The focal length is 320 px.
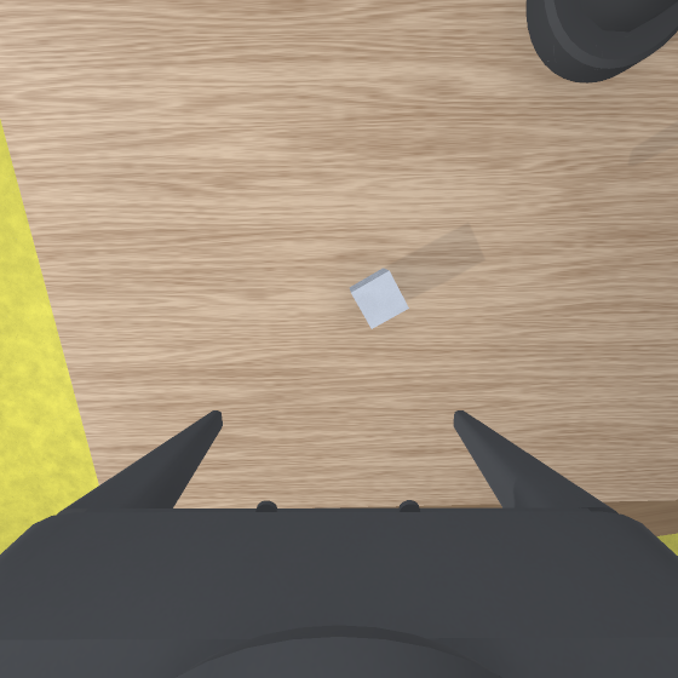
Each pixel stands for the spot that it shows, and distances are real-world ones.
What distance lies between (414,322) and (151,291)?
199 mm

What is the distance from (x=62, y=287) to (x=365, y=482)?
286 millimetres

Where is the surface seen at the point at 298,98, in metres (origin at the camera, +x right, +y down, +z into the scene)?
(-0.026, -0.154, 0.204)

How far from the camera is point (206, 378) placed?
25.6 centimetres

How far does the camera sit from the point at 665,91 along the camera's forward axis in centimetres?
20.5

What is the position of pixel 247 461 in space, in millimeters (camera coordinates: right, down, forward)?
(-80, 107, 278)

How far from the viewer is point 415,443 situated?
27.4 cm

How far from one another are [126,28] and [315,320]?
0.697 ft

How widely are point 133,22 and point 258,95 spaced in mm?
82

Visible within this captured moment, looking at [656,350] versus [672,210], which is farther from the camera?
[656,350]

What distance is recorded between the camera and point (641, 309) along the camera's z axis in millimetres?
244

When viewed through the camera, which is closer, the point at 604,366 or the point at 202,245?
the point at 202,245

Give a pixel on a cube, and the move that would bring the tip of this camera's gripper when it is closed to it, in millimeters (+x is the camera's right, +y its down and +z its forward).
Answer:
(379, 298), offset (27, -62, 69)

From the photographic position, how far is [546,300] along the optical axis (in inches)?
9.50

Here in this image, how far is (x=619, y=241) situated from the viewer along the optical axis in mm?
230

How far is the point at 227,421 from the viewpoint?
0.877ft

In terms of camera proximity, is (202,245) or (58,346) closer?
(202,245)

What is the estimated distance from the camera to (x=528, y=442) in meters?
0.275
